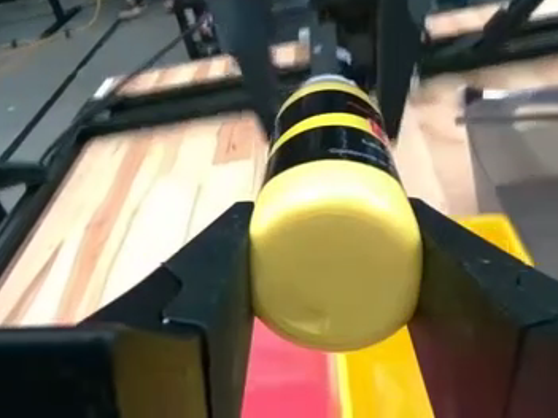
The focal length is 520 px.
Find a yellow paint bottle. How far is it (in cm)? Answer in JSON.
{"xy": [331, 189], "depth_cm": 9.0}
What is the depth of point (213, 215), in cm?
48.1
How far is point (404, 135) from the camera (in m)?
0.521
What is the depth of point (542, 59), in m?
0.585
